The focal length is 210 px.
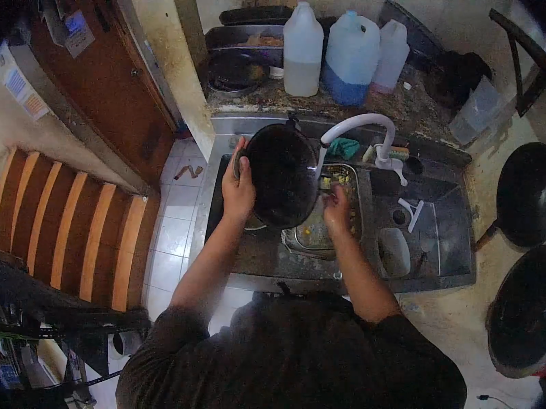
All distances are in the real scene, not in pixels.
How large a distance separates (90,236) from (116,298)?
52.3cm

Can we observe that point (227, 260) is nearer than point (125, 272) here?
Yes

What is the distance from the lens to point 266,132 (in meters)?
0.60

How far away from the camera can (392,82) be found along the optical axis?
0.59 metres

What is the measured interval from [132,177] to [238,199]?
4.585ft

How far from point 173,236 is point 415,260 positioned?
1.63 meters

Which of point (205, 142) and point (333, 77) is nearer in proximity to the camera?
point (333, 77)

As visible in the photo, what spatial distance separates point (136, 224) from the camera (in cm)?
137.7

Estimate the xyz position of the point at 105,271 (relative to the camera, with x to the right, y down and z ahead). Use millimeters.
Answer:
(-1251, 481, 1128)

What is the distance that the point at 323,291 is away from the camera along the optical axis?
551mm

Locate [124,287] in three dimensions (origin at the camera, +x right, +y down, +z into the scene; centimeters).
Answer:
(-112.0, 60.9, 119.1)

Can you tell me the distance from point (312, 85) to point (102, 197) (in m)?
1.67

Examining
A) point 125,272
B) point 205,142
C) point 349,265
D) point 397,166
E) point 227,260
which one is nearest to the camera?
point 227,260

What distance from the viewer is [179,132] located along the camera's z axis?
1727 millimetres

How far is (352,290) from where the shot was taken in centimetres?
41.7

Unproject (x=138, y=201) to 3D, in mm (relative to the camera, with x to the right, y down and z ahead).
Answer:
(-1063, -30, 1413)

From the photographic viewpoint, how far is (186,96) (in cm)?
64.4

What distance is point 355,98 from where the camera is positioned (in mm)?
616

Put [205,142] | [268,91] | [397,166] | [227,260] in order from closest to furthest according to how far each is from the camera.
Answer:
[227,260]
[397,166]
[268,91]
[205,142]

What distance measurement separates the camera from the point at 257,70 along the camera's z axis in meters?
0.62

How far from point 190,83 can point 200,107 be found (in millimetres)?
122

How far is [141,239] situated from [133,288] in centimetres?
40.4
